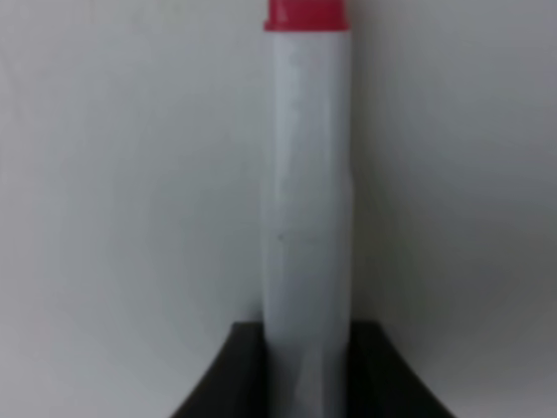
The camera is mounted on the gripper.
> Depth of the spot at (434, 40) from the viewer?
Maybe 9.5 cm.
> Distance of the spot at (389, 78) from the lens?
About 9.8 cm.
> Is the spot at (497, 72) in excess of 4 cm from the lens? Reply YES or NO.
YES.
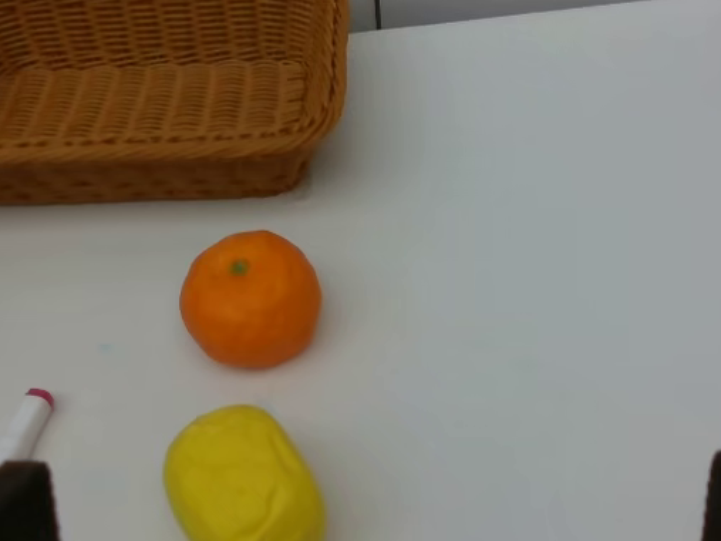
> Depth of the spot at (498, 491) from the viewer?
Maybe 39.4 cm.
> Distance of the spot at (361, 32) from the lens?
About 69.0 cm.
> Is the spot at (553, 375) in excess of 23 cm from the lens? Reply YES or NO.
YES.
